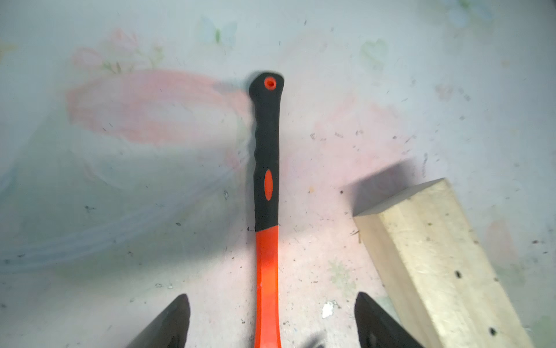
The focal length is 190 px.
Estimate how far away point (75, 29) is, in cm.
18.5
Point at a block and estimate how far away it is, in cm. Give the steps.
Pixel: (436, 271)
Opposite edges: (395, 308), (488, 259)
Size in pixels = √((488 − 395)² + (308 − 259)²) = 105 px
Physical size ≈ 8.9 cm
Depth = focal length × physical size / size in pixels = 190 × 8.9 / 105 = 16.1 cm
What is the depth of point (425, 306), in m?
0.153
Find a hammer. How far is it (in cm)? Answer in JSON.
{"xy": [267, 210], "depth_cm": 17.2}
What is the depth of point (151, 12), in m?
0.201
